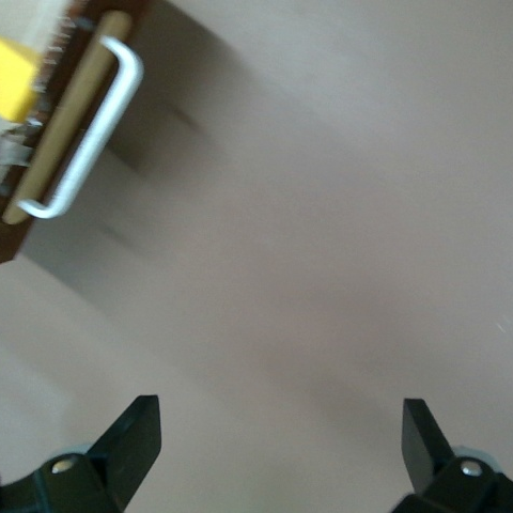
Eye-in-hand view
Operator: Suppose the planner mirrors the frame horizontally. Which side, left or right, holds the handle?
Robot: right
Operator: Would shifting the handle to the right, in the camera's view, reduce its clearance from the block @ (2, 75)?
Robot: no
